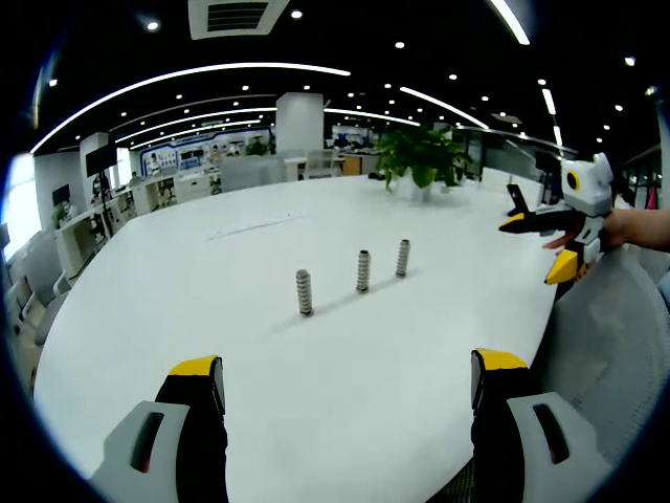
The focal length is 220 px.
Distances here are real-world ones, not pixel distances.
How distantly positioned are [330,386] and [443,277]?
0.247 meters

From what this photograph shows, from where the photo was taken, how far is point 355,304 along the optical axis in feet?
0.908

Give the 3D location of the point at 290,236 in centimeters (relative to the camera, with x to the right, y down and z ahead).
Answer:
(-11.9, -3.8, 47.1)

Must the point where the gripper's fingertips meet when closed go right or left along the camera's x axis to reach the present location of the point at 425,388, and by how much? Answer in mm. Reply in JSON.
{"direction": "right", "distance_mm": 69}

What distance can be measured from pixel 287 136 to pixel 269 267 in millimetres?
5744

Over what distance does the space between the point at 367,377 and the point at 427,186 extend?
0.676 meters

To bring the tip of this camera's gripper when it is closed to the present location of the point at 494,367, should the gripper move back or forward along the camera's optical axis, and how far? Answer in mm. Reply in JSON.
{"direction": "back", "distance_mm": 45}

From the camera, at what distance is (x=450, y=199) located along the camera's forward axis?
844mm

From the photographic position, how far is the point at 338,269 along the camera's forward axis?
0.352 metres

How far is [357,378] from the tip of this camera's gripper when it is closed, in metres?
0.086

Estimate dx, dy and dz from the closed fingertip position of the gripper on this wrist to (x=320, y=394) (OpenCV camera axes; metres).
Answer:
(-0.025, 0.063, 0.049)

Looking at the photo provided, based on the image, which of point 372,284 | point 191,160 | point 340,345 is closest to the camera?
point 340,345

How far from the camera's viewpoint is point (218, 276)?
32.4 centimetres

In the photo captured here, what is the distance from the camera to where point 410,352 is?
0.206m

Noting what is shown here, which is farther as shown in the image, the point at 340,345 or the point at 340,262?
the point at 340,262

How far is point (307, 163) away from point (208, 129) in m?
4.999

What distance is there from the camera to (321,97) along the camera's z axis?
15.656ft

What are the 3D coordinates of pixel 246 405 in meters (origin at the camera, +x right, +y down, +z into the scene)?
(-0.086, 0.131, 0.145)

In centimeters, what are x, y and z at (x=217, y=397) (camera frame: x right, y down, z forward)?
(-5.5, 6.2, 6.9)

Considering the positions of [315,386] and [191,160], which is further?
[191,160]

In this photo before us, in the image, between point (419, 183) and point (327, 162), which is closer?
point (419, 183)

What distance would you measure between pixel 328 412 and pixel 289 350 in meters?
0.080

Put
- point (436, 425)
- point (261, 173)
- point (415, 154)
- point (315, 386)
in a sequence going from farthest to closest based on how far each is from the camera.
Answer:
point (261, 173)
point (415, 154)
point (315, 386)
point (436, 425)

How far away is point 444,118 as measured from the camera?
5308 mm

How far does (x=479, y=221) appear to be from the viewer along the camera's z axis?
23.75 inches

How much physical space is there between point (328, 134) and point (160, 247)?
6344 mm

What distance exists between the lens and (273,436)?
123 mm
